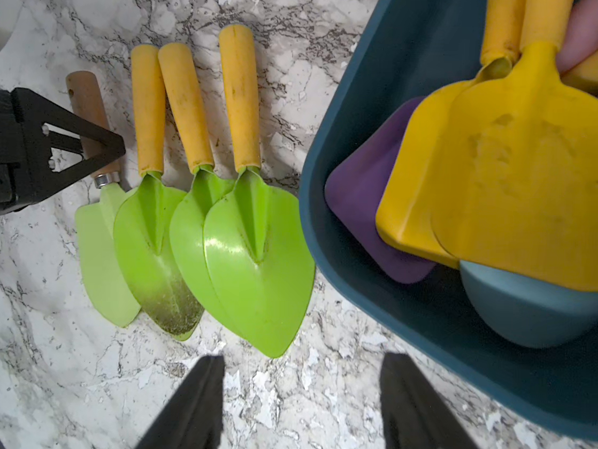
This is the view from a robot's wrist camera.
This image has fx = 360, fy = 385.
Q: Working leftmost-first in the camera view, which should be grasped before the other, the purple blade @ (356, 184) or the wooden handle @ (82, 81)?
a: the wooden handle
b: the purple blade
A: a
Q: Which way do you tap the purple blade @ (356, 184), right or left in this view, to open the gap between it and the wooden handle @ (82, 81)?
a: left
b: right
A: b
